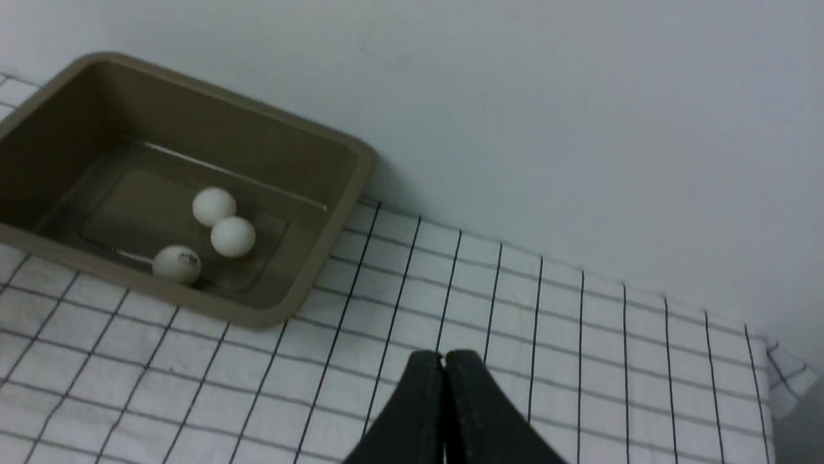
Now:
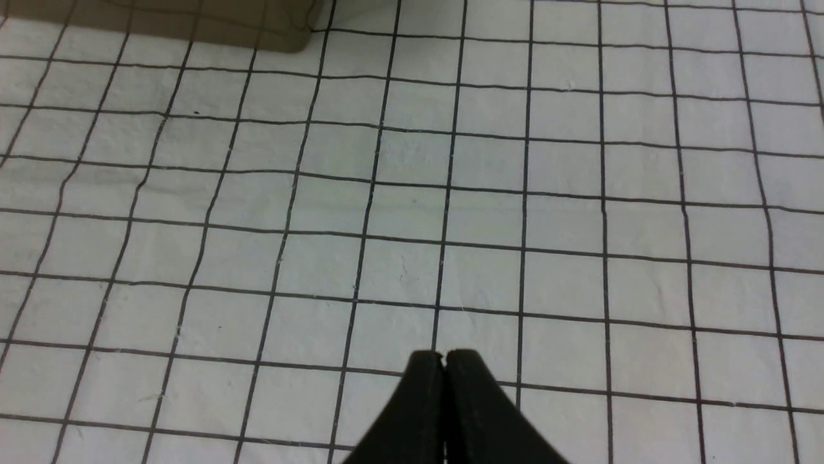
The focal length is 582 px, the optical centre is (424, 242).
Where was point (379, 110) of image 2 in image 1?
[314, 391]
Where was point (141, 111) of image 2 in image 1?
[127, 360]
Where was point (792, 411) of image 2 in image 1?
out of view
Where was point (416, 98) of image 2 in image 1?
[343, 385]
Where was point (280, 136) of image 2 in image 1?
[233, 400]
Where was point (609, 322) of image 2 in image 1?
out of view
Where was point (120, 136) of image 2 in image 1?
[105, 380]
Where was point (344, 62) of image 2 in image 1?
[296, 345]
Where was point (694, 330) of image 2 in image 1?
out of view
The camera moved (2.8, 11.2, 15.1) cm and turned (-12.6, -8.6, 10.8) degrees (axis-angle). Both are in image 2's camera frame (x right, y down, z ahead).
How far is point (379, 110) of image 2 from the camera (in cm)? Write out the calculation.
Match in image 1: (314, 391)
Lens distortion: small
With the camera's turn undone = (314, 391) rotated by (12.6, 8.6, -10.8) degrees = (421, 268)
Disparity in y = 268 - 110 = 158 px
Pixels from centre = 268 - 242 = 26 px
Depth = (focal length × move down - pixels from centre × move ahead) / disparity = (582 × 11.2 - 26 × 15.1) / 158 = (6518.4 - 392.6) / 158 = 6125.8 / 158 = 38.8 cm
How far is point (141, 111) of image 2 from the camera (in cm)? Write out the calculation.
Match in image 1: (127, 360)
Lens distortion: small
With the camera's turn undone = (127, 360) rotated by (12.6, 8.6, -10.8) degrees = (249, 269)
Disparity in y = 269 - 111 = 158 px
Pixels from centre = 269 - 242 = 27 px
Depth = (focal length × move down - pixels from centre × move ahead) / disparity = (582 × 11.2 - 27 × 15.1) / 158 = (6518.4 - 407.7) / 158 = 6110.7 / 158 = 38.7 cm
